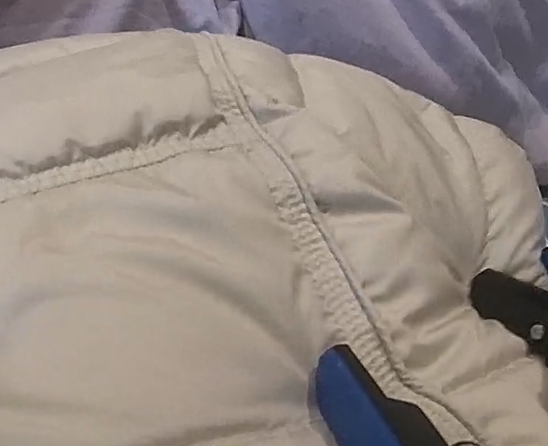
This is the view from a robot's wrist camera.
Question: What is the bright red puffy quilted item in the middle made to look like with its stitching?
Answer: It's cream or beige, not red.

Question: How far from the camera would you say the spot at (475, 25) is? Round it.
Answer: 0.37 metres

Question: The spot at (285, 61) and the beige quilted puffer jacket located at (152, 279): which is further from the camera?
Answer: the spot at (285, 61)

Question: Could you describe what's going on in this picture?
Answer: A puffy, cream-coloured quilted item, which looks like a padded jacket, fills most of the view, with stitched seams running across it. Greyish lavender fabric lies behind it at the top. Blue and black gripper fingers reach in from the lower right.

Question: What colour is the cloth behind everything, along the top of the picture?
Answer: The cloth at the top is a greyish lavender.

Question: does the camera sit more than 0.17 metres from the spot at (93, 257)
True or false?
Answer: false

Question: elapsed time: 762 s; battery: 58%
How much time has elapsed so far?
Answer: 762 seconds

